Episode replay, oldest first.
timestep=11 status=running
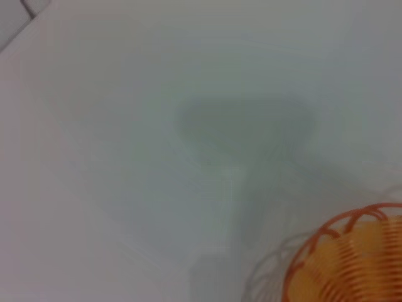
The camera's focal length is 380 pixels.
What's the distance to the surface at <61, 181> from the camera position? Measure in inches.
Around 12.3 inches
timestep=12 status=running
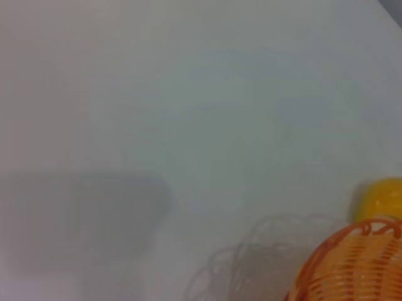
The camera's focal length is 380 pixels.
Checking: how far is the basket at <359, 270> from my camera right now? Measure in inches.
Around 10.9 inches
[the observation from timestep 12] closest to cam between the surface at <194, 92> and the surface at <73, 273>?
The surface at <73, 273>
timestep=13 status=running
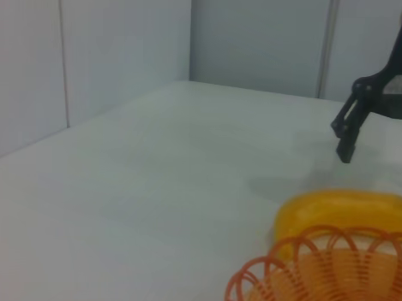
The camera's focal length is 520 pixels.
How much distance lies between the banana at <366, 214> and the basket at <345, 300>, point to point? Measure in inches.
Around 4.5 inches
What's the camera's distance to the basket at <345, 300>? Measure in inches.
Around 13.8 inches
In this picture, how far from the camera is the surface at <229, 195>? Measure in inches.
Around 20.3 inches
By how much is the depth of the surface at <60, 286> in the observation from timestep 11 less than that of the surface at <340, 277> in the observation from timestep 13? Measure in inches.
3.3 inches
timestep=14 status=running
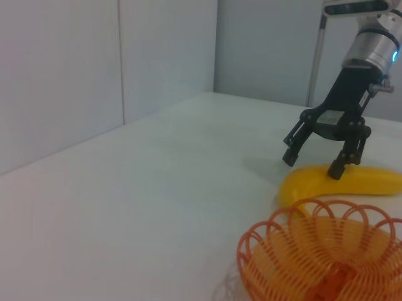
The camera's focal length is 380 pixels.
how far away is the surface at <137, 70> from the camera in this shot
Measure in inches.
Around 26.7 inches
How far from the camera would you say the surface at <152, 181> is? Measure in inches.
Around 19.3 inches
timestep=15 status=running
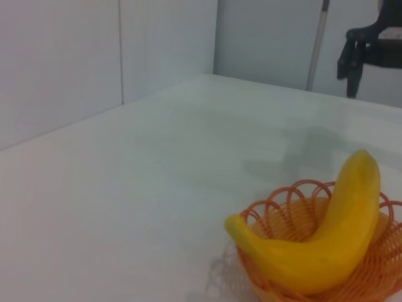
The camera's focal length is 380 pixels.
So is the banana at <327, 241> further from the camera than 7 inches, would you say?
Yes
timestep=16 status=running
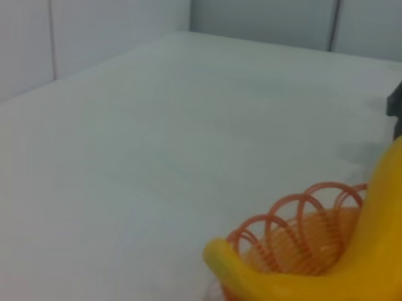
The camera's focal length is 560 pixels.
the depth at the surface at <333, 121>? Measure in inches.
Around 23.3 inches
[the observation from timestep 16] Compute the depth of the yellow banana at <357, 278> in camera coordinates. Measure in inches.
Around 11.2 inches
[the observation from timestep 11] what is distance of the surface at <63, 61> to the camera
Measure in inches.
Around 14.2 inches
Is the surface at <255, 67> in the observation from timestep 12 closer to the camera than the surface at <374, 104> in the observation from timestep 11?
No
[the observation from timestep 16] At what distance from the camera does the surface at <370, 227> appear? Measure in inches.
Around 12.8 inches
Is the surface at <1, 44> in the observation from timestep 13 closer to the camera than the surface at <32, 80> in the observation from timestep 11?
No
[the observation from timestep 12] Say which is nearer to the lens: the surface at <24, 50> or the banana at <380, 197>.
The surface at <24, 50>
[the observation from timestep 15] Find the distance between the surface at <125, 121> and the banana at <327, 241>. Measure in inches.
Around 15.8 inches
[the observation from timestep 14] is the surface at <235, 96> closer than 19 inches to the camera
No
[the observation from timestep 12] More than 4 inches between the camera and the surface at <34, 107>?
Yes
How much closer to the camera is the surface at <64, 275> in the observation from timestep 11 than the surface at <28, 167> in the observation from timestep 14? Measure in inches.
9.1 inches
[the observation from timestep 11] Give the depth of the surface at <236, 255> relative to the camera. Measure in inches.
Around 10.8 inches
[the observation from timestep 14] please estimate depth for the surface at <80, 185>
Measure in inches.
Around 18.5 inches
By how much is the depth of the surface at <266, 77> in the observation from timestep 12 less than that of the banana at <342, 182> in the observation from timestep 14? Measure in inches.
2.5 inches
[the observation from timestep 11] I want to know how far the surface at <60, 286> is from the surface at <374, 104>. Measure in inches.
Around 10.9 inches
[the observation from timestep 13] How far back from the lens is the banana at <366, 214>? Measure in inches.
Around 17.6 inches
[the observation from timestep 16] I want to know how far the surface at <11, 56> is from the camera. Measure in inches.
Around 23.2 inches
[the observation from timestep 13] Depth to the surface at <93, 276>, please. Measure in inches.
Around 14.9 inches
